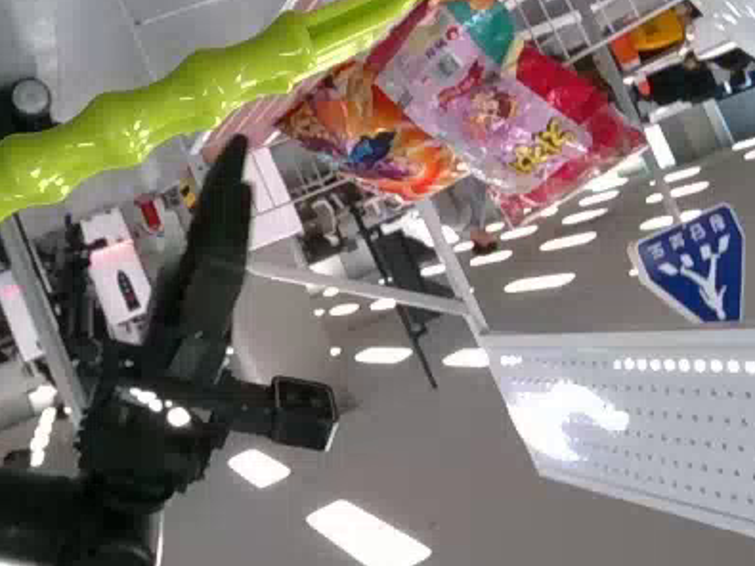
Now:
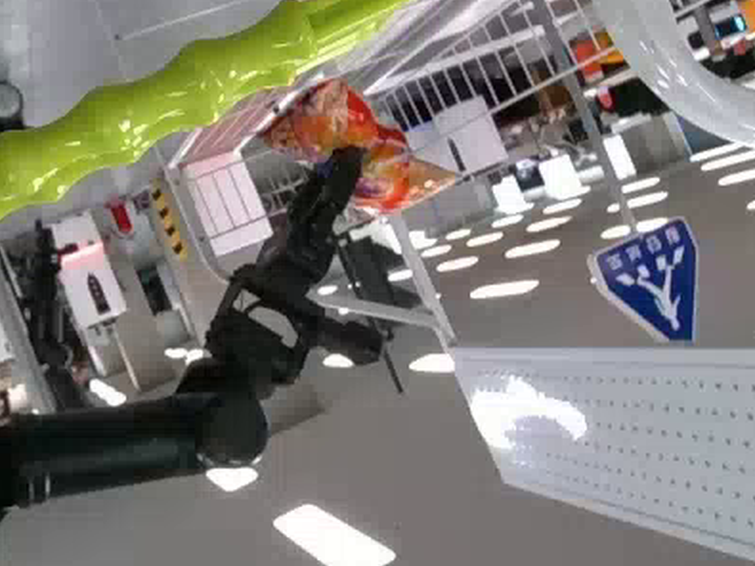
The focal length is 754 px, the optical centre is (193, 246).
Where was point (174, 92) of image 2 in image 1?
moved
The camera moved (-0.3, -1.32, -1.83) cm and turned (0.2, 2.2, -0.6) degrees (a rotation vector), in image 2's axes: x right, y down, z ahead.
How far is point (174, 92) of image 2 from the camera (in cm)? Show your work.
Match in image 1: it moved, so can't triangulate
Depth ≈ 16.8 cm
